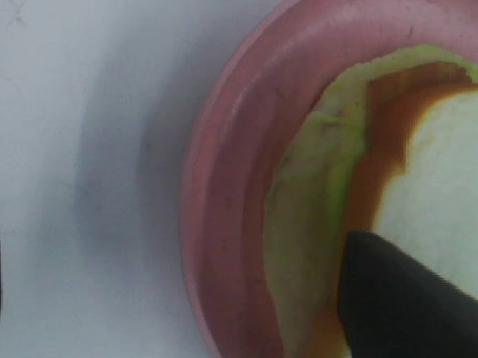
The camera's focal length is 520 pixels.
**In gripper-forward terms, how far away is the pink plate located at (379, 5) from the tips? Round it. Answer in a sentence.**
I'd say 12 centimeters.

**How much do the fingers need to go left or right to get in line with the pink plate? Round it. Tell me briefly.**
Best guess: 9 centimeters right.

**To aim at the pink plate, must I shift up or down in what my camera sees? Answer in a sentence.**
Shift up.

